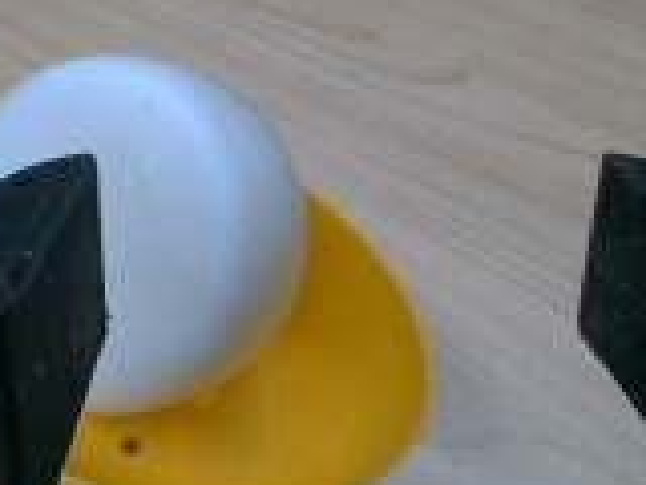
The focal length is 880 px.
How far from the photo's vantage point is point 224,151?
14.6cm

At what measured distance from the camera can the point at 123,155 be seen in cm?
14.6

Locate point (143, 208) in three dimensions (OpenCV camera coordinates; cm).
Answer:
(-3.0, -0.6, 14.5)

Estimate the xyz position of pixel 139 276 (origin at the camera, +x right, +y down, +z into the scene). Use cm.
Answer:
(-3.1, 0.6, 14.6)

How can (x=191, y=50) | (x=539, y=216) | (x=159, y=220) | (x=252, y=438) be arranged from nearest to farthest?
(x=159, y=220) → (x=252, y=438) → (x=539, y=216) → (x=191, y=50)

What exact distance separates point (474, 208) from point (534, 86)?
5.3 centimetres

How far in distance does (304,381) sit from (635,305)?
8.9 cm

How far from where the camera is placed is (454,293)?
0.748 ft

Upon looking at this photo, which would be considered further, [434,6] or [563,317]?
[434,6]

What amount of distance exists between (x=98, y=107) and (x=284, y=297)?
4.6cm

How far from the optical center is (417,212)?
9.58 inches

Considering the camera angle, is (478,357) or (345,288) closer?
(345,288)

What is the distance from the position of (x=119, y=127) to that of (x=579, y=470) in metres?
0.128

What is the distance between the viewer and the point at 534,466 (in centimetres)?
20.3

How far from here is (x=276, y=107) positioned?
0.870ft

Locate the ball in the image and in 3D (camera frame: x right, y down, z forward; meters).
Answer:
(147,220), at (-0.029, -0.004, 0.145)

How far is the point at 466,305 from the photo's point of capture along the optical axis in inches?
8.90

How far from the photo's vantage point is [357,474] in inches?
5.79
